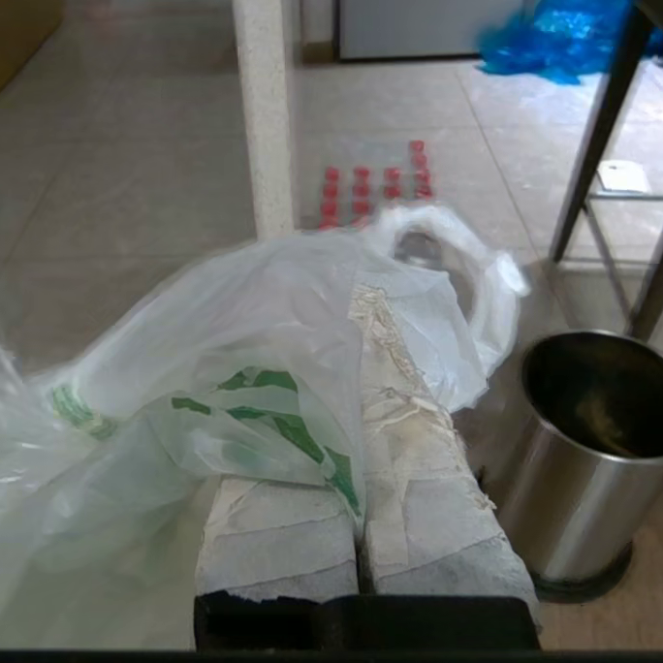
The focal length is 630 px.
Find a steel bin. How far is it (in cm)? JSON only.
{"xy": [580, 488], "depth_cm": 68.1}
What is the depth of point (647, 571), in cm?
85.4
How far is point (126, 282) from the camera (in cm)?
139.7
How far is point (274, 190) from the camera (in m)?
0.645
